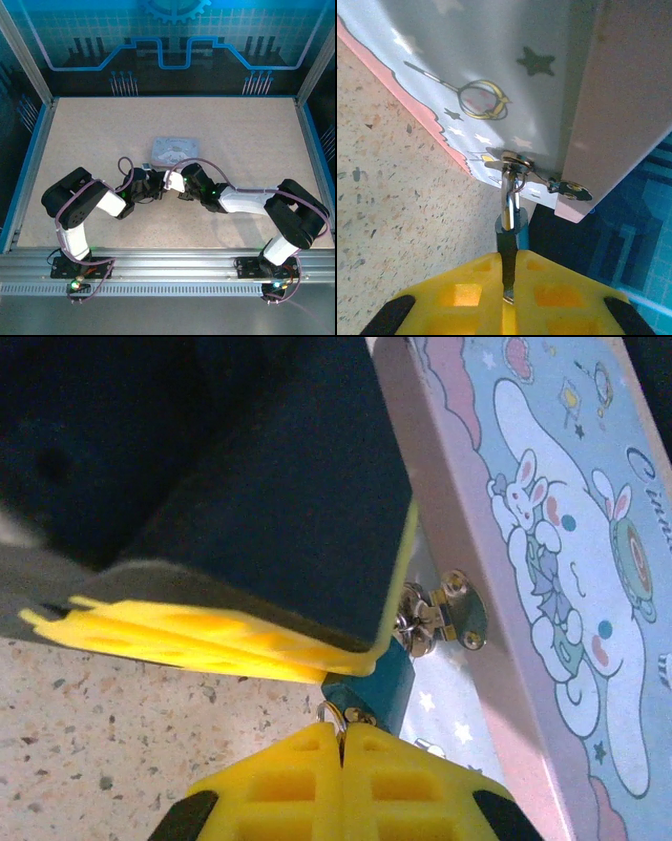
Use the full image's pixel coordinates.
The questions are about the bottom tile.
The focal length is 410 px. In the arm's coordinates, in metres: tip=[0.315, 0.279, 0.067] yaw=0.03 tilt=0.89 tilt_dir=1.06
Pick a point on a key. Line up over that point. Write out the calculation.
Key: pixel (336, 716)
Going straight down, the gripper lands at: (254, 733)
Gap right in the picture ~ -0.002 m
Gap up in the picture ~ 0.007 m
Picture right, in the arm's axes = (cos(yaw), sin(yaw)) = (cos(0.03), sin(0.03)) = (1.000, 0.030)
Picture up, in the arm's axes = (-sin(yaw), cos(yaw)) = (-0.030, 1.000)
Move = gap right * picture right + gap up * picture up = -0.002 * (1.000, 0.030) + 0.007 * (-0.030, 1.000) = (-0.002, 0.007) m
Goal = tip + move = (0.315, 0.279) + (-0.002, 0.007) = (0.313, 0.286) m
Length of the move = sqrt((-0.002)**2 + 0.007**2) = 0.007 m
Lined up before moving (within 0.02 m)? 0.007 < 0.02, so yes
